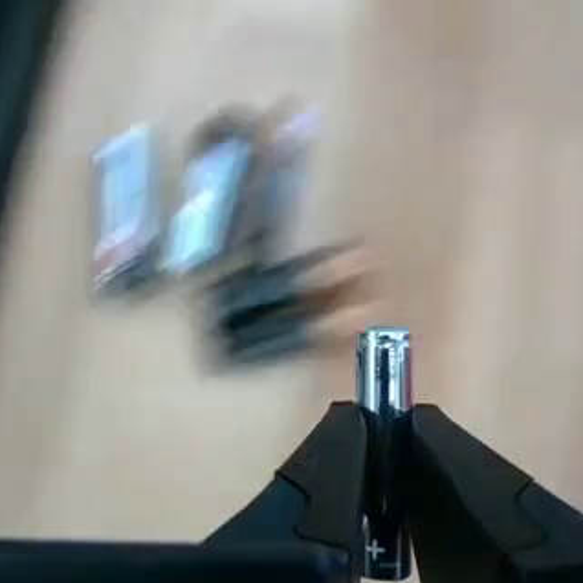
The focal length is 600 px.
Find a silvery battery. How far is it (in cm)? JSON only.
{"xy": [129, 222], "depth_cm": 18.0}
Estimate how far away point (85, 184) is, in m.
0.188
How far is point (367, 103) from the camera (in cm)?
20.3
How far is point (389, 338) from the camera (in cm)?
9.1
